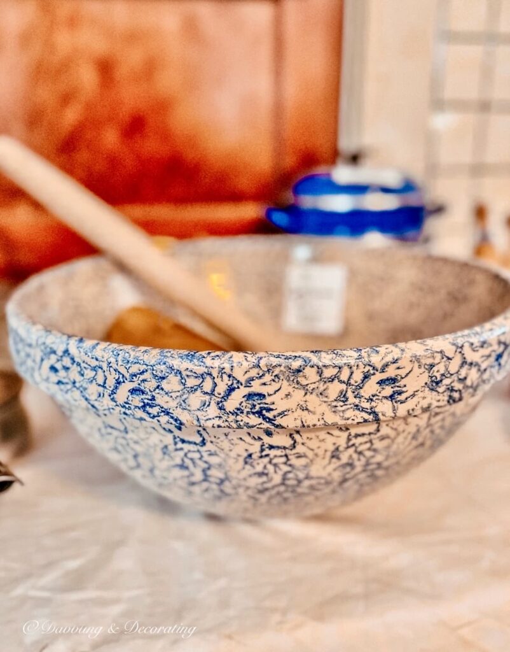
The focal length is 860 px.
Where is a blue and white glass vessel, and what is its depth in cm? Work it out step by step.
Location: (353, 204)
Edge pixels: (267, 209), (423, 202)
Size in the image = √((423 − 267)² + (209 − 202)²) = 156 px
Real size ≈ 16.1 cm
Depth = focal length × real size / size in the image = 860 × 16.1 / 156 = 88.8 cm
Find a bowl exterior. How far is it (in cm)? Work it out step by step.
Location: (267, 459)
Edge pixels: (98, 449), (453, 433)
Size in the image = √((453 − 98)² + (449 − 433)²) = 355 px
Real size ≈ 22.5 cm
Depth = focal length × real size / size in the image = 860 × 22.5 / 355 = 54.5 cm
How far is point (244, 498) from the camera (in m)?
0.562
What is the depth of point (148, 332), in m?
0.670
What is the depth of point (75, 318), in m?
0.683
